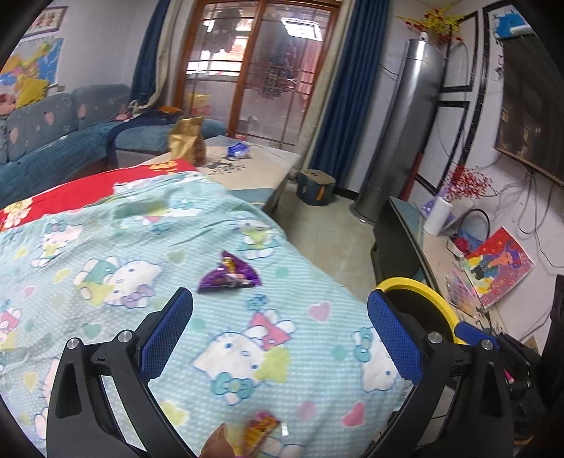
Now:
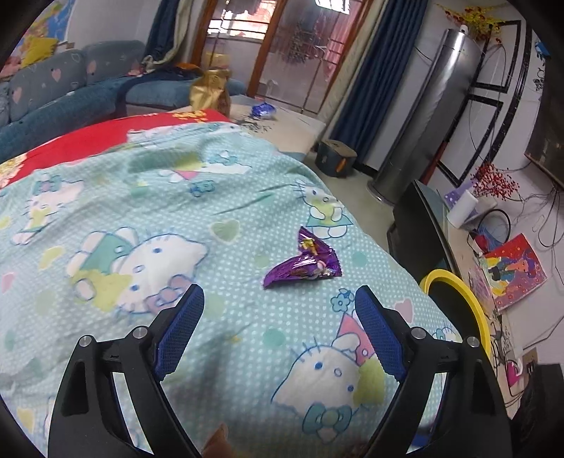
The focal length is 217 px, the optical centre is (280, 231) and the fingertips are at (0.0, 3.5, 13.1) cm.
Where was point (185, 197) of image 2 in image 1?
[150, 235]
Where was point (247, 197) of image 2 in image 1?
[193, 232]
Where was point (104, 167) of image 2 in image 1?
[96, 215]
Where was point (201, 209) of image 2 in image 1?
[161, 243]
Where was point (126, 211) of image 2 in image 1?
[112, 246]
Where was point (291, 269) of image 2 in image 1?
[212, 280]
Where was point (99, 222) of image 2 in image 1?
[95, 253]
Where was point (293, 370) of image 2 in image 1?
[209, 346]
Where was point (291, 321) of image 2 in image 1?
[213, 314]
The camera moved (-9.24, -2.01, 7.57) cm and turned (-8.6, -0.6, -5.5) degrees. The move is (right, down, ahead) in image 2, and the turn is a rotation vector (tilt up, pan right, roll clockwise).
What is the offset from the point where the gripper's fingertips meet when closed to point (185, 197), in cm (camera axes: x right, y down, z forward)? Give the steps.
Match in image 1: (150, 235)
Lens distortion: too large to triangulate
Depth ≈ 20.9 cm
Right of the camera ≈ -9.9 cm
Down from the camera ≈ -3.5 cm
Offset = (right, down, depth) - fingertips = (-9.9, -3.5, 20.9) - (0.0, 3.5, 13.1) = (-9.9, -7.0, 7.8) cm
Would closing now pinch that exact spot? no
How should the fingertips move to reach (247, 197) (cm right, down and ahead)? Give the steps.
Match in image 1: (193, 232)
Lens distortion: too large to triangulate
Depth ≈ 24.1 cm
Right of the camera = (x - centre x) × depth / focal length = (247 - 280) × 24.1 / 217 = -3.7 cm
Down from the camera = (y - centre y) × depth / focal length = (197 - 231) × 24.1 / 217 = -3.8 cm
Offset = (right, down, depth) - fingertips = (-3.7, -3.8, 24.1) - (0.0, 3.5, 13.1) = (-3.7, -7.3, 11.0) cm
Would closing now pinch that exact spot? no
